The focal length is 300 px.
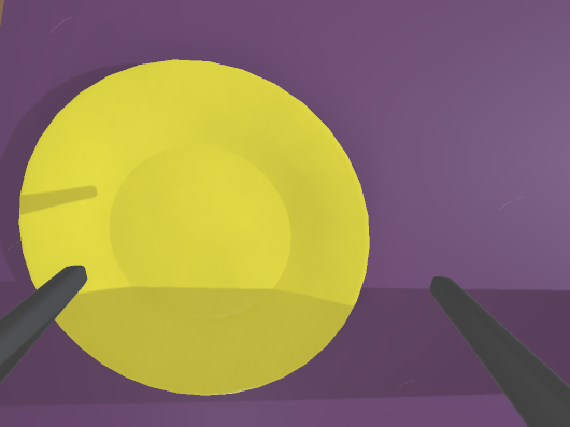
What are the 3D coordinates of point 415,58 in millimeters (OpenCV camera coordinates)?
(82, -98, 193)

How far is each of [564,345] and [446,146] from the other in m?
0.184

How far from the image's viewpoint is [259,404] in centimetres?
26.1

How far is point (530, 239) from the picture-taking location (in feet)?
0.746

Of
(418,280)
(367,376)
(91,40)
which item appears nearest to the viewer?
(91,40)

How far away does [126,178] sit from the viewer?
0.668ft

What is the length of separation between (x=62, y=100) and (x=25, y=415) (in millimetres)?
275

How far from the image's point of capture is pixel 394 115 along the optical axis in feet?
0.663

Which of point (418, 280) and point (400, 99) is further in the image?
point (418, 280)

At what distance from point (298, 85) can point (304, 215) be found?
0.086 m

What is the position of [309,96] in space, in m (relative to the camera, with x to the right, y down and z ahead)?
(0.016, -0.077, 0.197)

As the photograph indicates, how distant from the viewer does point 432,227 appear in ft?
0.733

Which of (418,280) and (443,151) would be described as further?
(418,280)

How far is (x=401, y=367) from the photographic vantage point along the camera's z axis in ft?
0.833

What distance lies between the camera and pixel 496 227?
22.5cm

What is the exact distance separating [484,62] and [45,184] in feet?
0.956

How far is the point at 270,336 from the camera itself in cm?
22.9
